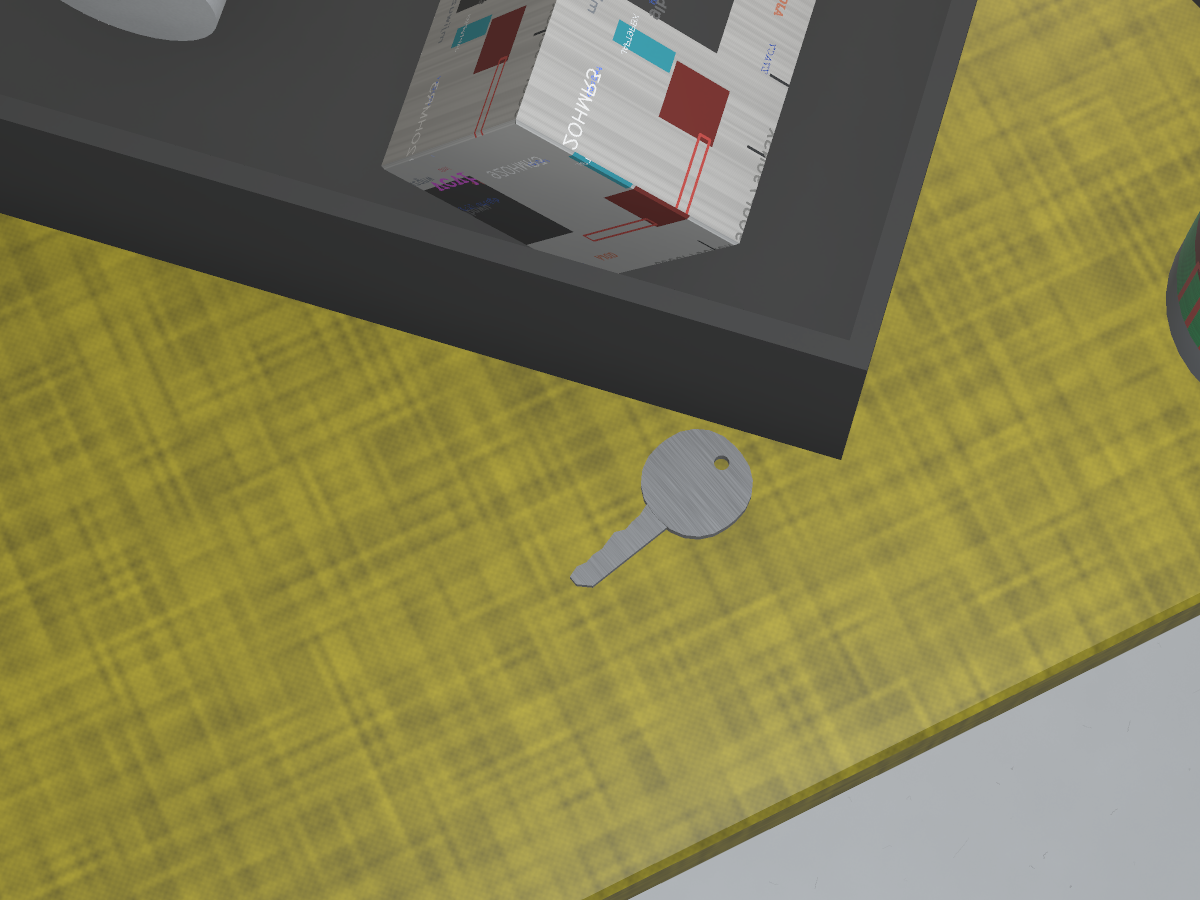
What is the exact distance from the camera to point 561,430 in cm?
73.0

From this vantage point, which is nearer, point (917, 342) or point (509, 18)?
point (509, 18)

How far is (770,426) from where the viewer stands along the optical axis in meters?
0.719

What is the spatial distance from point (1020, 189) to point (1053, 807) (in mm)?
706

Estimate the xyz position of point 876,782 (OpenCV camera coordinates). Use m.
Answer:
(0.139, 0.167, 1.403)

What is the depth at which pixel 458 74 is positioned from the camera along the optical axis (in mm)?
690

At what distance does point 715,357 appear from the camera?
0.680 metres

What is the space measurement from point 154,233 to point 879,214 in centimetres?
19.1

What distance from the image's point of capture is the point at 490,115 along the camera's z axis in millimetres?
664

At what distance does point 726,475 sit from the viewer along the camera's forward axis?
72.3 centimetres

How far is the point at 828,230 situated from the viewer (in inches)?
29.24

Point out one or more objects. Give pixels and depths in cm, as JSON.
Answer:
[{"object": "key", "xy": [678, 499], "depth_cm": 72.1}]

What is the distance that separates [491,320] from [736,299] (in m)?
0.071

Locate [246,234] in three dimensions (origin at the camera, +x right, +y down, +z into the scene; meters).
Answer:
(-0.089, -0.054, 0.701)

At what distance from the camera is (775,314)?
736mm

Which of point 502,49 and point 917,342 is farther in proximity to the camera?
point 917,342

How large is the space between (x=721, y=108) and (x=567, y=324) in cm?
6.5

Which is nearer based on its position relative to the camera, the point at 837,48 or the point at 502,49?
the point at 502,49
